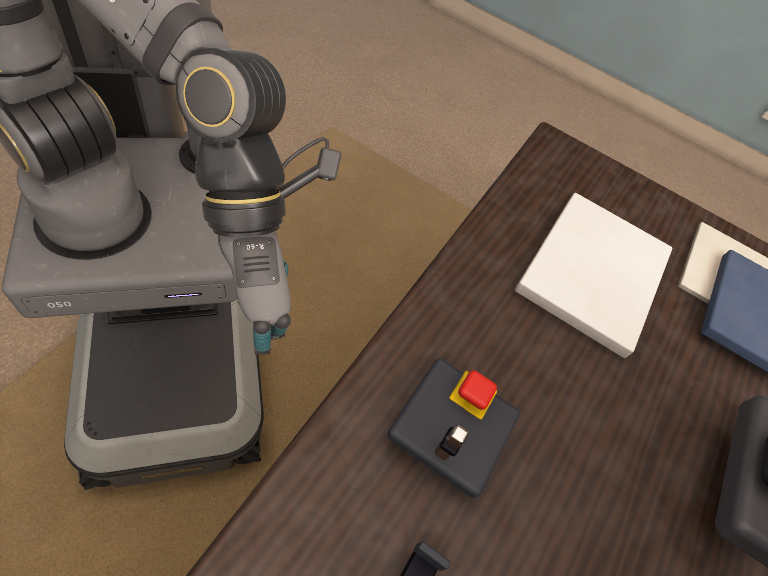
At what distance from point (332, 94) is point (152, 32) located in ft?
6.639

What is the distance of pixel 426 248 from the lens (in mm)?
1854

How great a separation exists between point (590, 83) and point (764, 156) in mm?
891

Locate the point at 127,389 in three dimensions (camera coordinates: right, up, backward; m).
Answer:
(-0.584, -0.231, -1.165)

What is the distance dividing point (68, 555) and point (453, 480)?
1022 mm

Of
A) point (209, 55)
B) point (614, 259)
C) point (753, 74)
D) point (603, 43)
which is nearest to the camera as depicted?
point (209, 55)

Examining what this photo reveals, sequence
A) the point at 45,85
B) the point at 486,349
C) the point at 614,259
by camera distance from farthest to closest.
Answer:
the point at 614,259 > the point at 486,349 > the point at 45,85

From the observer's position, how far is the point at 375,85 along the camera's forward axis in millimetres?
2359

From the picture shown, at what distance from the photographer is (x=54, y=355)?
1.403 metres

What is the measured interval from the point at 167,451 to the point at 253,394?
224 millimetres

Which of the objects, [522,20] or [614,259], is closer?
[614,259]

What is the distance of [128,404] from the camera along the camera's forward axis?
1147mm

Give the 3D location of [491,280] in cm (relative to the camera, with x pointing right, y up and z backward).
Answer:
(18.5, 1.3, -88.1)

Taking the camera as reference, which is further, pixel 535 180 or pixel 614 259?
pixel 535 180

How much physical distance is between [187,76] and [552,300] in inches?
26.06

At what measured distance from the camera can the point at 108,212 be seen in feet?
2.159

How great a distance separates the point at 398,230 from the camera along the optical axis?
1877mm

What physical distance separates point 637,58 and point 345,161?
1.581 m

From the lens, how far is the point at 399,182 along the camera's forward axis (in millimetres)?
2015

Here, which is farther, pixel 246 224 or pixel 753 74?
pixel 753 74

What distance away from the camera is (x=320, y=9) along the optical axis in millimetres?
2625

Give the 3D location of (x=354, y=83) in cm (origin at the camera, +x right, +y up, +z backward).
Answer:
(-13.5, 93.5, -233.9)

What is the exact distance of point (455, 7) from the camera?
2.789m
